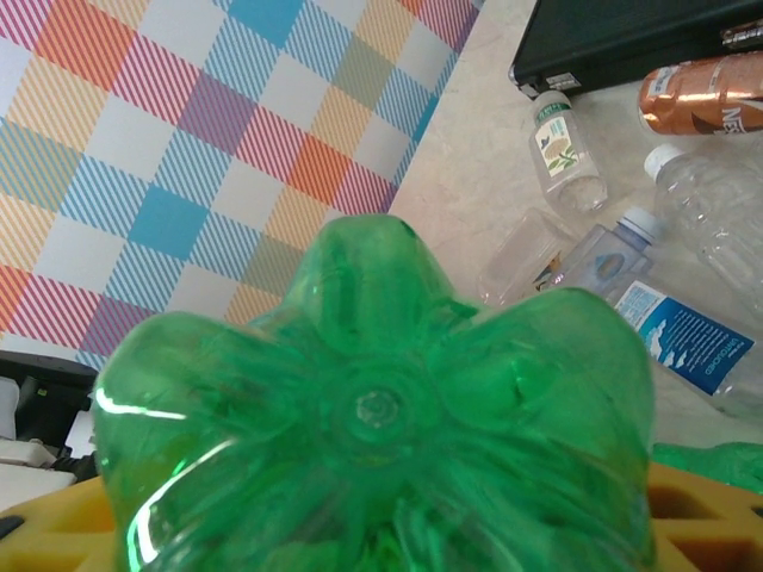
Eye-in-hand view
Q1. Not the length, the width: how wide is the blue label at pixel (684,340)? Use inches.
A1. approximately 1.6 in

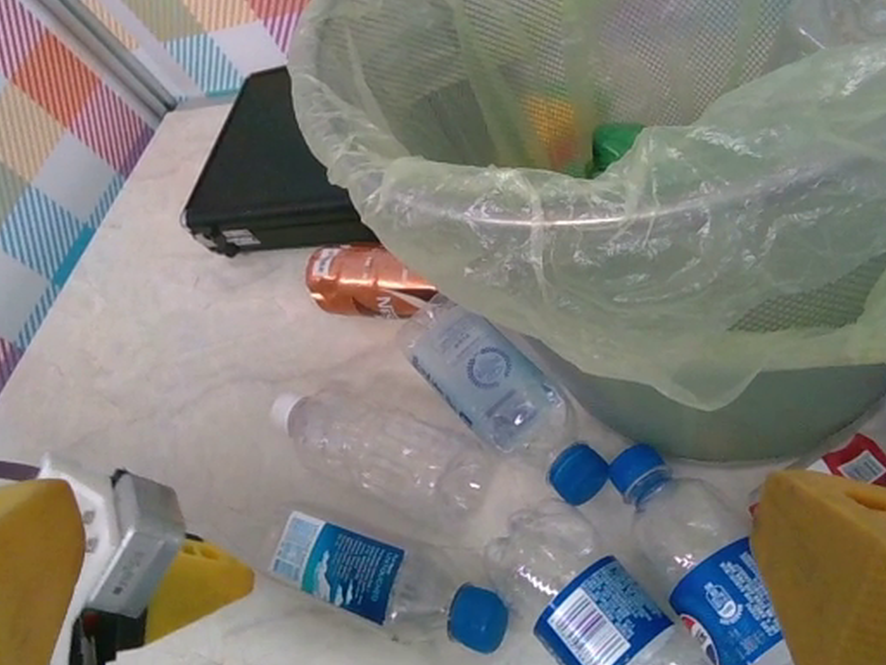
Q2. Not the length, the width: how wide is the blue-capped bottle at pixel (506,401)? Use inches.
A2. approximately 2.2 in

